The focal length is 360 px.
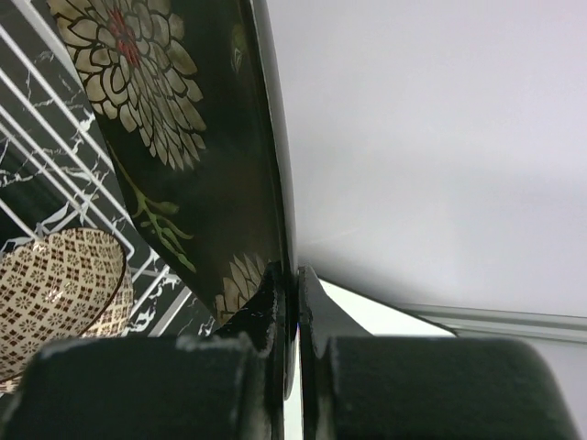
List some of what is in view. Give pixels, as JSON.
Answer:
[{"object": "dark patterned squarish plate", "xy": [184, 182]}]

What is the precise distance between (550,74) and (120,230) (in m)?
0.38

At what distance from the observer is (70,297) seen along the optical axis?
272 mm

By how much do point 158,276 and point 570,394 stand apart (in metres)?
0.52

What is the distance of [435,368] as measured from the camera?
31 millimetres

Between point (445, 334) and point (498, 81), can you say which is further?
point (445, 334)

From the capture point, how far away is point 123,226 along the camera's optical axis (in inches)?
14.11

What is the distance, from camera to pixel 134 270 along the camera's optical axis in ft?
1.20

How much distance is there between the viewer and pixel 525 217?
0.35 m

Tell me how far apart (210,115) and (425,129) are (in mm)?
233

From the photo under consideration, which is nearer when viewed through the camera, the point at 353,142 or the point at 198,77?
the point at 198,77

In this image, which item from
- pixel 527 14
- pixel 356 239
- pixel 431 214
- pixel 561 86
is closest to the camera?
pixel 527 14

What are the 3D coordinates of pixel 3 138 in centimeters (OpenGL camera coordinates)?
(-23.1, 6.7, -27.9)

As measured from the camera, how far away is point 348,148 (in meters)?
0.36

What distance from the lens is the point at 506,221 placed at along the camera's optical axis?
36.3cm

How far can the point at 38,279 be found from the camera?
0.27 m

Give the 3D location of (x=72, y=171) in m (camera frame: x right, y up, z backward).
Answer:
(-0.202, 0.047, -0.320)

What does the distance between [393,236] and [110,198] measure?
1.070 ft
